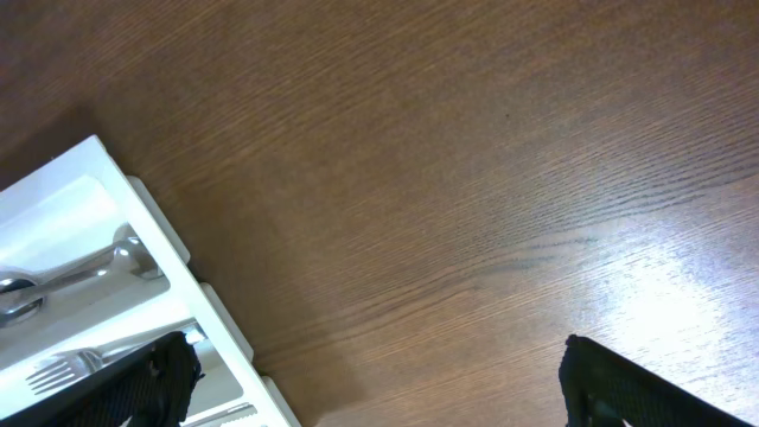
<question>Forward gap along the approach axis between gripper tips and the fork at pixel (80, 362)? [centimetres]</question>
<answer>21.0 cm</answer>
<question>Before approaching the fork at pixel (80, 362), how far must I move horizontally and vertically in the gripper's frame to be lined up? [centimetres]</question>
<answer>left: 29.8 cm / down: 22.4 cm</answer>
